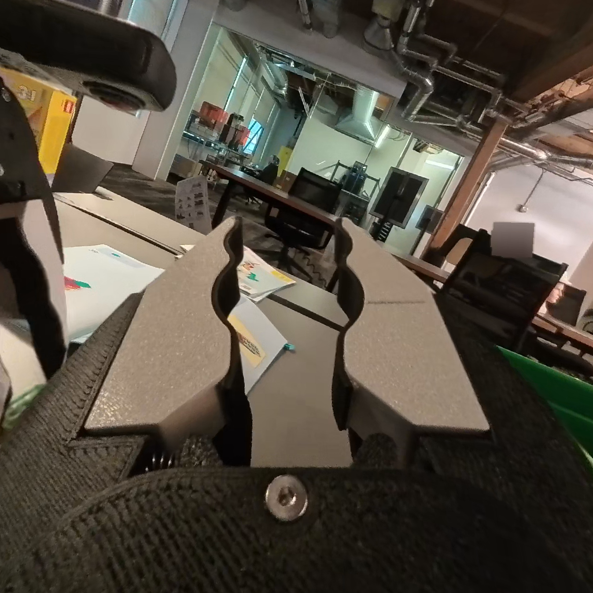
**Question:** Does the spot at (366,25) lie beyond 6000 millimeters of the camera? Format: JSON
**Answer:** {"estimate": false}

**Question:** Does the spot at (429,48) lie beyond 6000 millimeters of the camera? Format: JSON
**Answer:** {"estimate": false}

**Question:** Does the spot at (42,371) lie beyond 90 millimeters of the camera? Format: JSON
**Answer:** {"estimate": true}

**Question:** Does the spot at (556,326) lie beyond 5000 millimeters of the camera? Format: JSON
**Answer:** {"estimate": false}

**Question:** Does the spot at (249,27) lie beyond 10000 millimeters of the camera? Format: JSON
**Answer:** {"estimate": false}

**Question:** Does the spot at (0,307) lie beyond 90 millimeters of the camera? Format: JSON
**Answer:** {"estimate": true}

